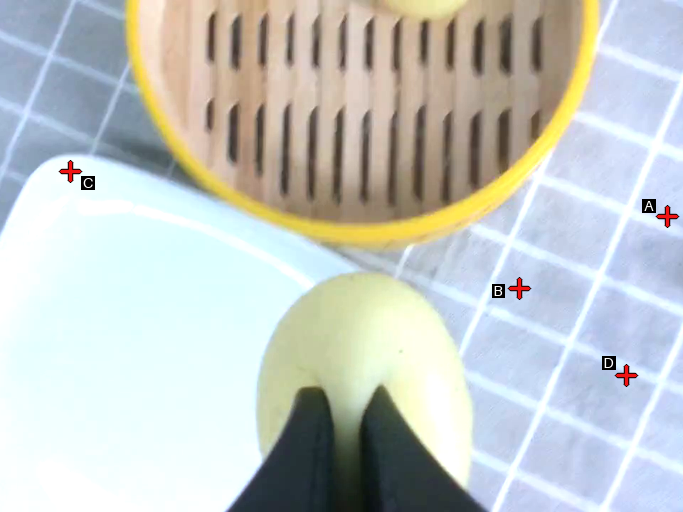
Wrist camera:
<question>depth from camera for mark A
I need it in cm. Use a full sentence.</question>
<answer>The distance from the camera to mark A is 34.7 centimeters.</answer>
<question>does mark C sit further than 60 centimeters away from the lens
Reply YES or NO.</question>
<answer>NO</answer>
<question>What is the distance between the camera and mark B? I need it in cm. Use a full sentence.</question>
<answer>The estimated depth of mark B from the camera is 35.2 centimeters.</answer>
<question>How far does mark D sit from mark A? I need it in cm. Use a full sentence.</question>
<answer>The vector from mark A to mark D has a length of 8.6 centimeters.</answer>
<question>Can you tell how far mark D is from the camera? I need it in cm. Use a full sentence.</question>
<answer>In camera coordinates, mark D has a depth of 34.3 centimeters.</answer>
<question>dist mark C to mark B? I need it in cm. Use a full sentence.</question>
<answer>The estimated distance from mark B to mark C is 26.0 centimeters.</answer>
